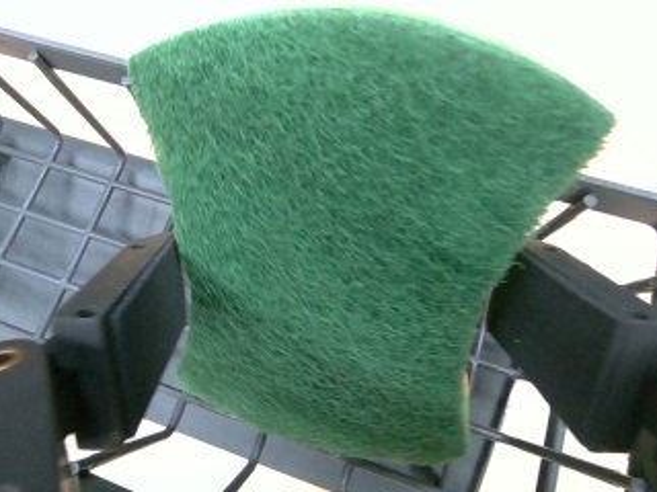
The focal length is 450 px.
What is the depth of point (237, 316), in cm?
8.2
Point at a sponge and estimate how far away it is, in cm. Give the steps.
Location: (372, 146)
Opposite edges: (150, 133), (490, 287)
Apparent size = √((490 - 150)² + (287 - 133)²) = 373 px
Real size ≈ 5.8 cm
Depth = focal length · real size / apparent size = 450 · 5.8 / 373 = 7.0 cm
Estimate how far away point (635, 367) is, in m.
0.065
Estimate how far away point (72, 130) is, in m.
0.217
